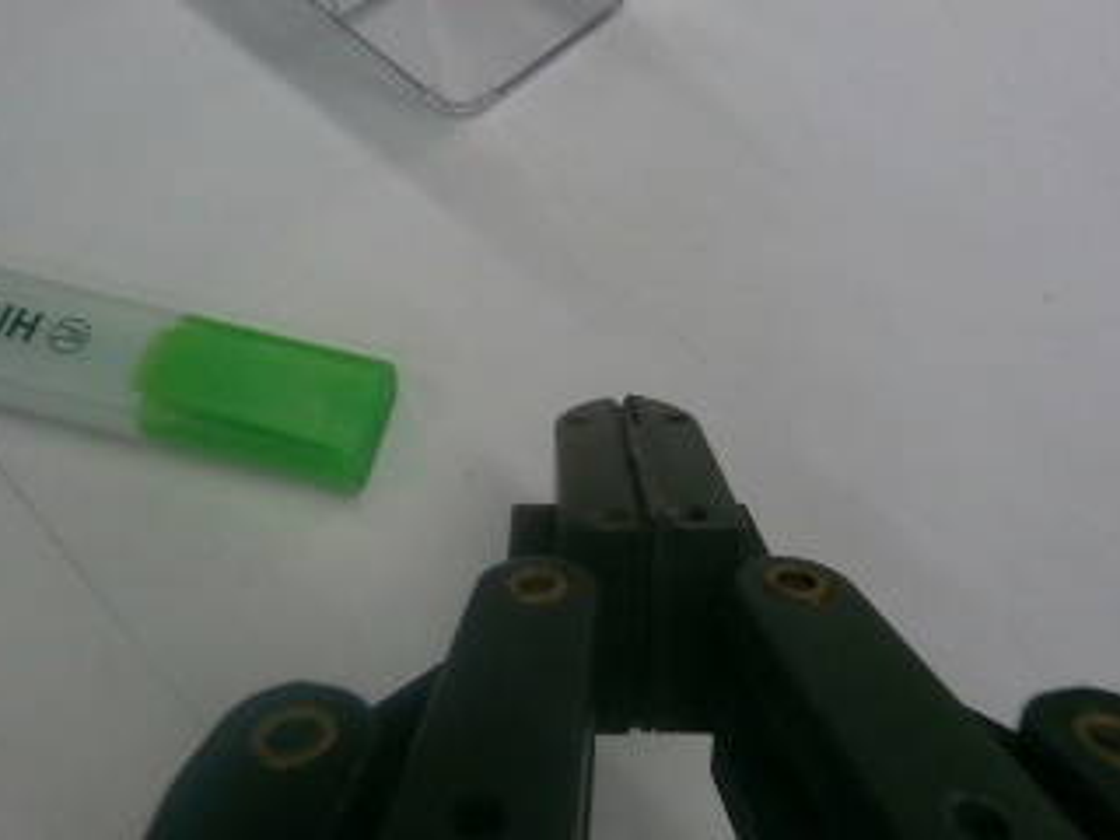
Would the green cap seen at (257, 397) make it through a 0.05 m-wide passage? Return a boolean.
true
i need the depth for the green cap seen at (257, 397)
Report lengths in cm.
13.0 cm
